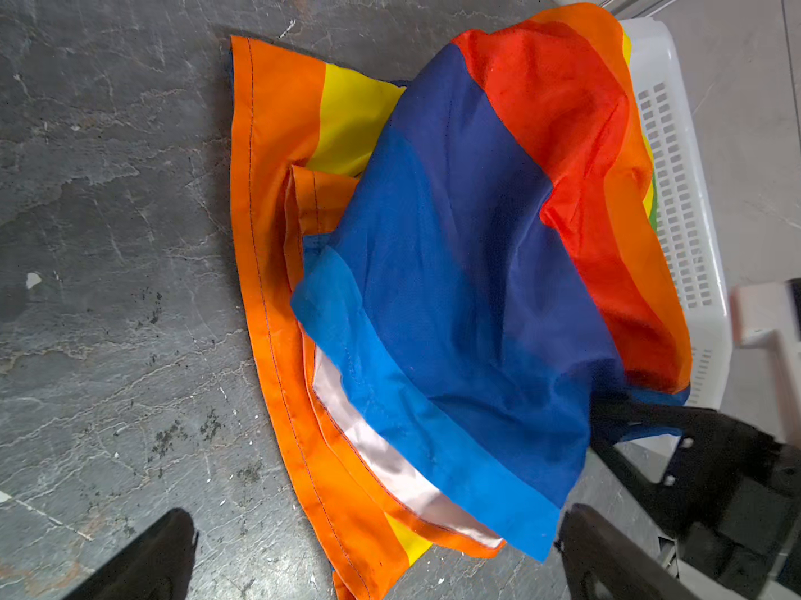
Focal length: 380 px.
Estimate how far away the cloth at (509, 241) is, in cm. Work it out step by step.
Real span ≈ 21.2 cm
Opposite edges: (382, 130), (685, 393)
Span in the image = sqrt((685 - 382)^2 + (393 - 130)^2) = 401 px
Distance = focal length * real span / span in the image = 380 * 21.2 / 401 = 20.1 cm
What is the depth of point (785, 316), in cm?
18.1
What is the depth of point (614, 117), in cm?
20.5
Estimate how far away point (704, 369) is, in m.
0.416
